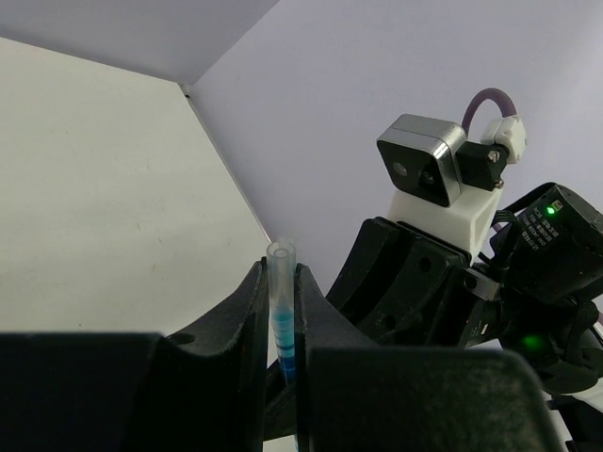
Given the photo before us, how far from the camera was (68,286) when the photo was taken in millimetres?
392

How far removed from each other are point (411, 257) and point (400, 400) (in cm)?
16.1

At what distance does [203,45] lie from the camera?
733 mm

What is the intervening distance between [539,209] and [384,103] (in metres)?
0.531

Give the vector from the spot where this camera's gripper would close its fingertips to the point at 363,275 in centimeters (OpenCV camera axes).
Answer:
(4.0, 0.8, 5.0)

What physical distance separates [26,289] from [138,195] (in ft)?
0.698

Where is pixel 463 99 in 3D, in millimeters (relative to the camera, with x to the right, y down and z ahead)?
(288, -228, 647)

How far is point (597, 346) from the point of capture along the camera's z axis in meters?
0.257

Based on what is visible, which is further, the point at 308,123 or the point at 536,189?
the point at 308,123

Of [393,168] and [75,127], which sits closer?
[393,168]

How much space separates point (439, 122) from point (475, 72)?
1.797ft

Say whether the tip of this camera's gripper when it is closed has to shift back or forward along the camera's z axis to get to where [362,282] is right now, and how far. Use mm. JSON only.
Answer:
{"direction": "forward", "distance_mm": 49}

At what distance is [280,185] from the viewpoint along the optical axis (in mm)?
807

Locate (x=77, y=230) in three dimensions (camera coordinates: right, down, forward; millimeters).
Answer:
(-263, 2, 433)

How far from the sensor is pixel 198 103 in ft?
2.788

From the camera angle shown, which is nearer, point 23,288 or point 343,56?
point 23,288

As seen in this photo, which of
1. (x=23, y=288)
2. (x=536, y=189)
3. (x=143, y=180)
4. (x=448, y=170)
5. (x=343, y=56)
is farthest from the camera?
(x=343, y=56)

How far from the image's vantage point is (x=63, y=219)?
1.393ft

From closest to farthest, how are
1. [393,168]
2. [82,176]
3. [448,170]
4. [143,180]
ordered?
[448,170] → [393,168] → [82,176] → [143,180]

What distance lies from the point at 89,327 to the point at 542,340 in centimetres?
41.5

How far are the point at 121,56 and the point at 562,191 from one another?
0.687 meters

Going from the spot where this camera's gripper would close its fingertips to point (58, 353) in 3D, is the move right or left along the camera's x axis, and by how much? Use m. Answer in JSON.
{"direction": "left", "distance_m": 0.016}

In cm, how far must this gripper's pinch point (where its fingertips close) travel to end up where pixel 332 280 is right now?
66.0

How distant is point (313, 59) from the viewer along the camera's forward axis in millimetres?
734

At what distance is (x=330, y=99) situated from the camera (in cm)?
73.6

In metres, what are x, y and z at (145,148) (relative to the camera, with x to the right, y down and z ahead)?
(-0.253, -0.131, 0.601)

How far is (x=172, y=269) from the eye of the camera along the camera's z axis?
1.718ft
